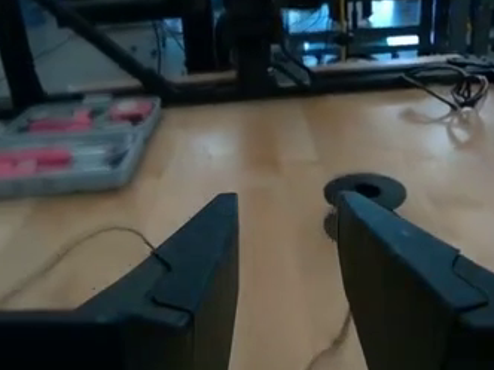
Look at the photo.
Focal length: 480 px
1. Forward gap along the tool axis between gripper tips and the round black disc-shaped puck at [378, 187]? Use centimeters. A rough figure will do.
About 26 cm, forward only.
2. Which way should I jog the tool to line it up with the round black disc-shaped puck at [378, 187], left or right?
Right for the round black disc-shaped puck at [378, 187].
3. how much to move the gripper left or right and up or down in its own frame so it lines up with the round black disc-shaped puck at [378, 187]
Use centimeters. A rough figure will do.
Go 10 cm right and 13 cm down.
